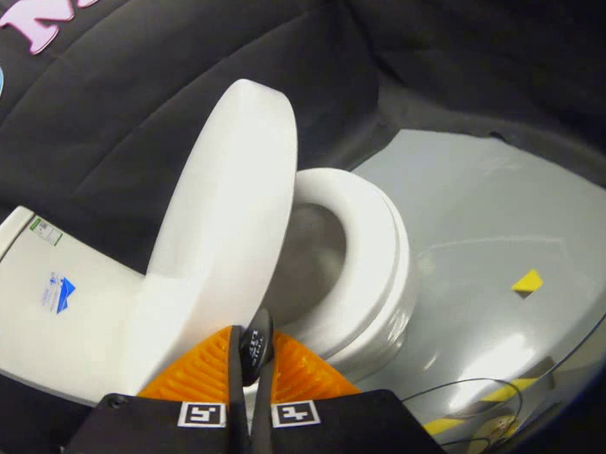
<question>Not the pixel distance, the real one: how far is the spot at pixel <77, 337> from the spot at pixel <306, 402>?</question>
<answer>0.355 meters</answer>
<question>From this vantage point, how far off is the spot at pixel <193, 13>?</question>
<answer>0.434 meters</answer>
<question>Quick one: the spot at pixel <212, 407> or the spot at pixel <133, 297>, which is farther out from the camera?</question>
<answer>The spot at pixel <133, 297></answer>
